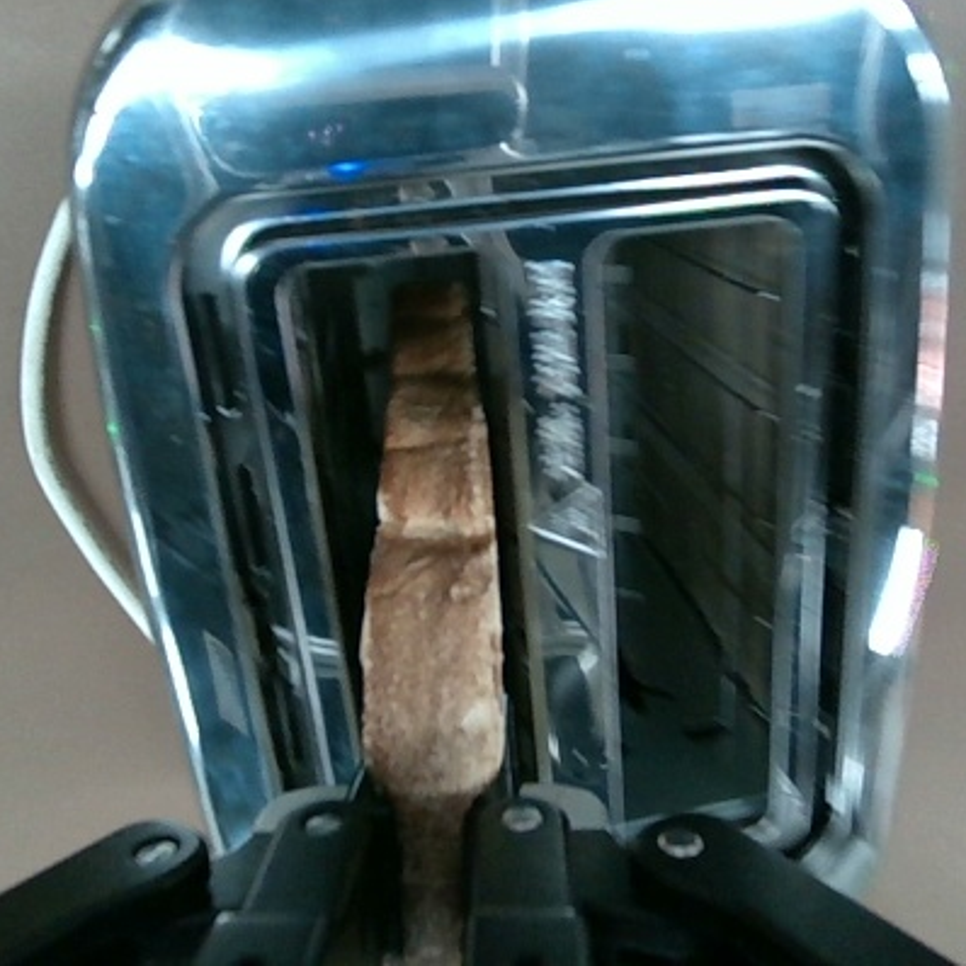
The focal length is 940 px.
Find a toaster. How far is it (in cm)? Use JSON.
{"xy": [637, 110], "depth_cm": 15.2}
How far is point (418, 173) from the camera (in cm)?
14.9
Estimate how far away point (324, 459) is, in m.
0.167
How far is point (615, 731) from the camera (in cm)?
19.8
